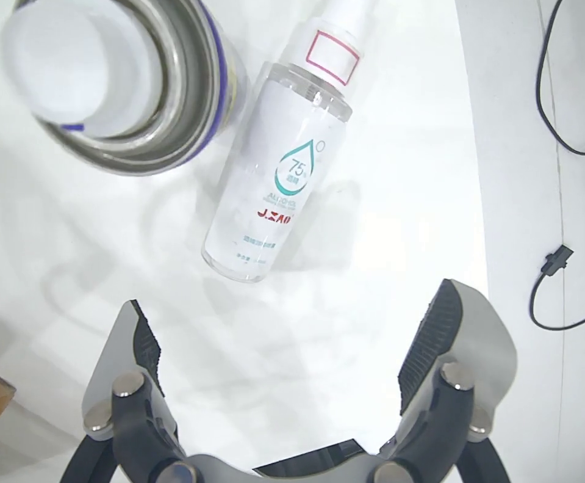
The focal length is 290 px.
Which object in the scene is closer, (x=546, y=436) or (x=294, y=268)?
(x=294, y=268)

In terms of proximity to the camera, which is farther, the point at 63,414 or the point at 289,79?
the point at 63,414

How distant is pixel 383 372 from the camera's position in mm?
251

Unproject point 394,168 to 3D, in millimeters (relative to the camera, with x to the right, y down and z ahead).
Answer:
(58, -41, 172)

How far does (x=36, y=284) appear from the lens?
19.0 centimetres

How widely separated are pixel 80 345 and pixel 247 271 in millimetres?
165

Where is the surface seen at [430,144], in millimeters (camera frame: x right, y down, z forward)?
(77, -54, 168)

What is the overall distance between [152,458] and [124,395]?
18 mm

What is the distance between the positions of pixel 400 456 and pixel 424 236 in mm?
156

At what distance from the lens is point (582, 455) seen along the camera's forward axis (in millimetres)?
1369

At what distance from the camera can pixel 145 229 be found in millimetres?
178

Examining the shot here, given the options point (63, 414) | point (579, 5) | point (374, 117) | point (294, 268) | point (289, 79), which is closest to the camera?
point (289, 79)

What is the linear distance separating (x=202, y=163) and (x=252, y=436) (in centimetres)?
26.6

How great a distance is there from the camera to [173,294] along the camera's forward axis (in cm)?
20.1

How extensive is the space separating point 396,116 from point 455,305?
11.2 cm

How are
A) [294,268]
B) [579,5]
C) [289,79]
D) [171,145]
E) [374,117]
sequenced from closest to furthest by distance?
[171,145]
[289,79]
[374,117]
[294,268]
[579,5]

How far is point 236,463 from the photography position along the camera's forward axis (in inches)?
11.78

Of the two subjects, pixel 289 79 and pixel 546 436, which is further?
pixel 546 436

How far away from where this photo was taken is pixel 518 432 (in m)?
1.260

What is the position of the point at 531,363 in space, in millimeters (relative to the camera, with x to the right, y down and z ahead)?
(925, 471, 1061)

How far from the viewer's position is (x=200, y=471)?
0.056 m

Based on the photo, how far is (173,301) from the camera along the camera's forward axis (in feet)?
0.666

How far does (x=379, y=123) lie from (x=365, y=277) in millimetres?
99
